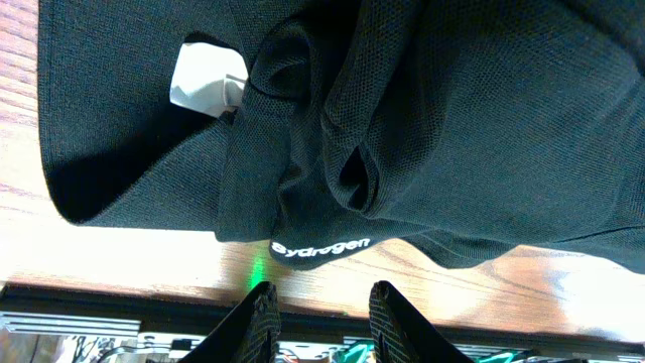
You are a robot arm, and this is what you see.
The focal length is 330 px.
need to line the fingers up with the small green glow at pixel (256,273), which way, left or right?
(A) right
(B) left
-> (B)
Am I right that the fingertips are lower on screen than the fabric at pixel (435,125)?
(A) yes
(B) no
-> (A)
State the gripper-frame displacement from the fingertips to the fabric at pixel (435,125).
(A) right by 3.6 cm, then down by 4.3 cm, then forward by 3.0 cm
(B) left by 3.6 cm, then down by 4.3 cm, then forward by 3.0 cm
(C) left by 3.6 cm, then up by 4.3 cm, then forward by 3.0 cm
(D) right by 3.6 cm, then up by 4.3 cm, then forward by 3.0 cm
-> (D)
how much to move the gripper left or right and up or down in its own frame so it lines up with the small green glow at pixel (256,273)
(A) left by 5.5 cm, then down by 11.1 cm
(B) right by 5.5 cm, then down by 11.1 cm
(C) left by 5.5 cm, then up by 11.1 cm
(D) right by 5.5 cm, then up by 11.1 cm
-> (A)
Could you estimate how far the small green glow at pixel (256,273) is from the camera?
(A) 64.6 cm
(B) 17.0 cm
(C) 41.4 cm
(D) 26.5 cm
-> (D)
